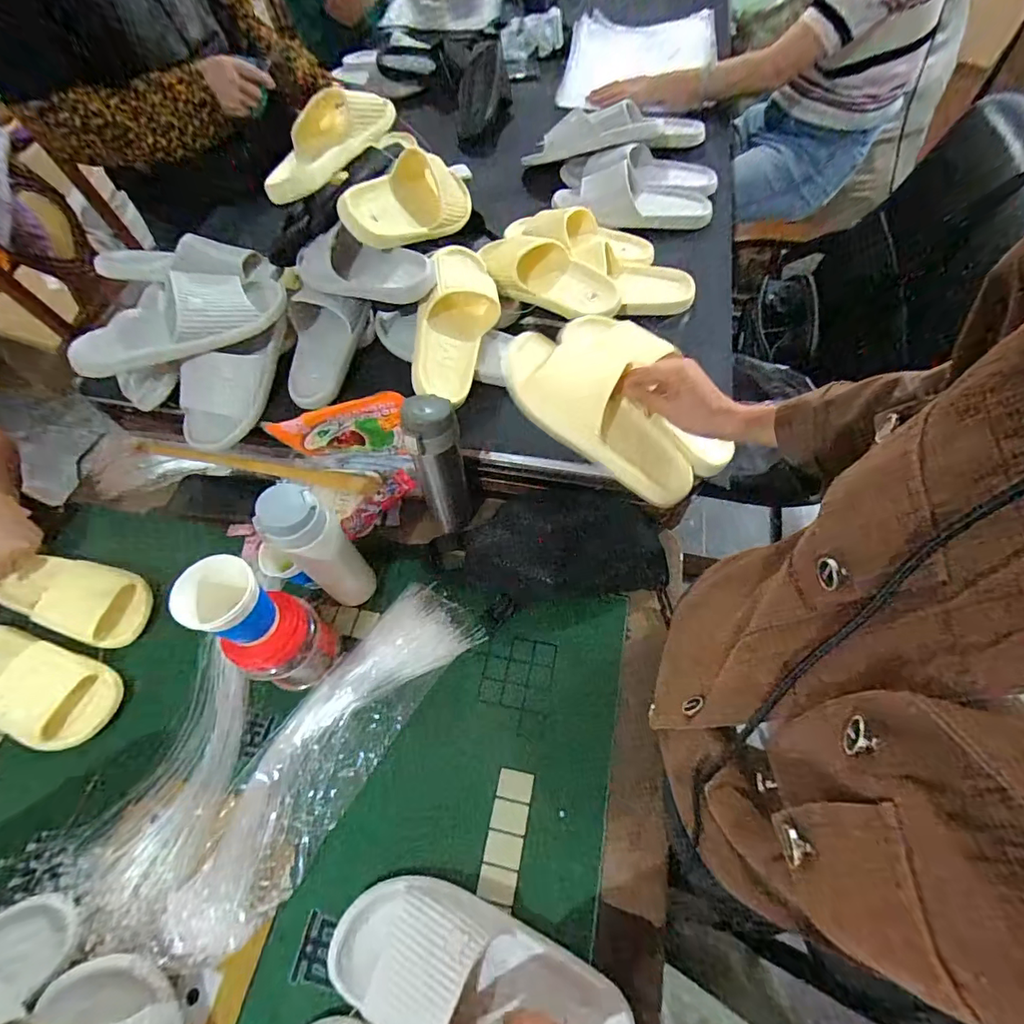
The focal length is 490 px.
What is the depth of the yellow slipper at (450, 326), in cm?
69.8
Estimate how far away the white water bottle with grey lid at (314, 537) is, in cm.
59.2
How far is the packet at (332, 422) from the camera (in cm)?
60.9
